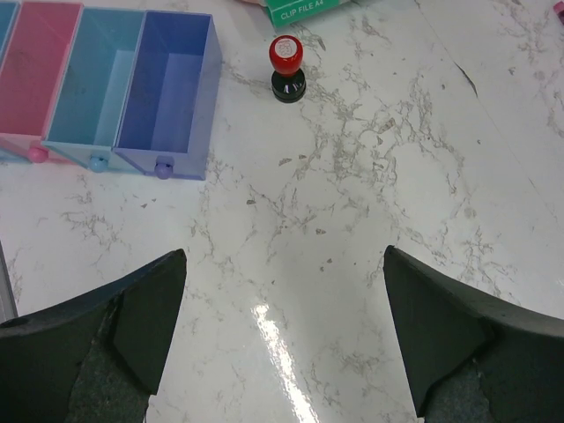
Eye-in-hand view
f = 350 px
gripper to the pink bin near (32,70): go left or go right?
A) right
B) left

B

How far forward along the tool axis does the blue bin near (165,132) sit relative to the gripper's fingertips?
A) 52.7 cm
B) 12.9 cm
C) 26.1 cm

C

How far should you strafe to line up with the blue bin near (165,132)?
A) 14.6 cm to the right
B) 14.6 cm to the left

B

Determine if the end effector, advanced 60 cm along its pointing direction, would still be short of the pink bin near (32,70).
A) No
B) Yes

A

